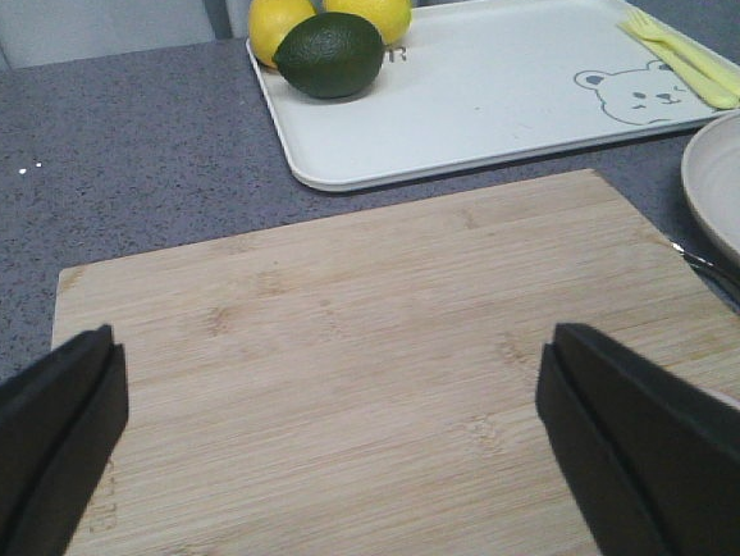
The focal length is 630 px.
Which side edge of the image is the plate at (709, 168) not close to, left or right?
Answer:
left
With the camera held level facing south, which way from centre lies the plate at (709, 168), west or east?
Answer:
west
